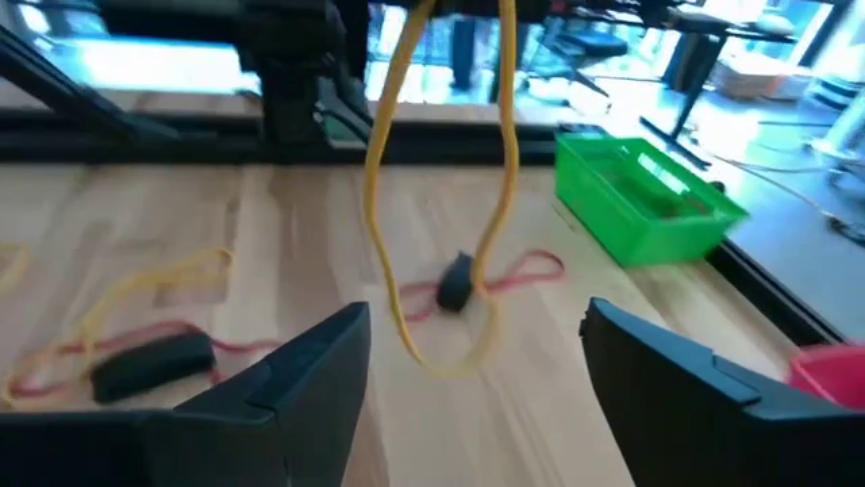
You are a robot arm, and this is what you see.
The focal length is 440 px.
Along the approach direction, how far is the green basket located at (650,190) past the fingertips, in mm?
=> 349
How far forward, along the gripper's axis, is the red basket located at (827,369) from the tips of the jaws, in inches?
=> 4.3
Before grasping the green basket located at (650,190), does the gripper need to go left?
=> no
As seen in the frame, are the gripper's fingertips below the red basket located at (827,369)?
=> no
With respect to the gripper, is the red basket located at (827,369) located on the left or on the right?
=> right
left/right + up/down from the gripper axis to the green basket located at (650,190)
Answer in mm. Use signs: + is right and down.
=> [206, 51]
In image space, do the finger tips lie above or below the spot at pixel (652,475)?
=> above
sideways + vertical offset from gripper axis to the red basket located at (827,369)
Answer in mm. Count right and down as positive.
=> [207, 96]
